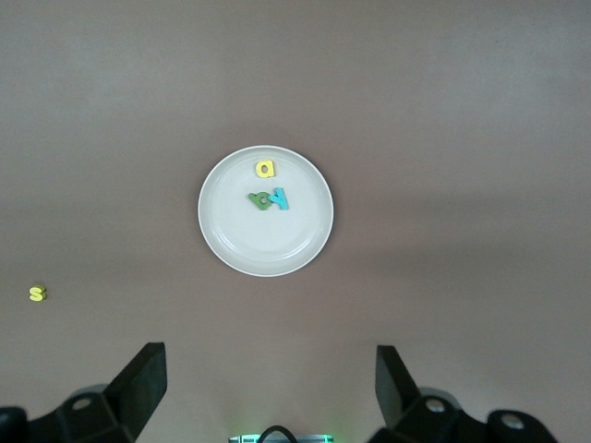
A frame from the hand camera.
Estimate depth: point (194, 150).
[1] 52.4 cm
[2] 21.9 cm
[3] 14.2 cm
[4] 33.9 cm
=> [1] 52.4 cm
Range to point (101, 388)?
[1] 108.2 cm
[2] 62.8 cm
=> [2] 62.8 cm
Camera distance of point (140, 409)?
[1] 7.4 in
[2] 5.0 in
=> [2] 5.0 in
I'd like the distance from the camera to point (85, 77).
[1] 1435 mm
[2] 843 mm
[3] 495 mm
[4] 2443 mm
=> [3] 495 mm
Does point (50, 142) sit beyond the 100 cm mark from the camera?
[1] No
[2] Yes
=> [1] No
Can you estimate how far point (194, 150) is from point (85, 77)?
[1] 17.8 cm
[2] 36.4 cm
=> [1] 17.8 cm
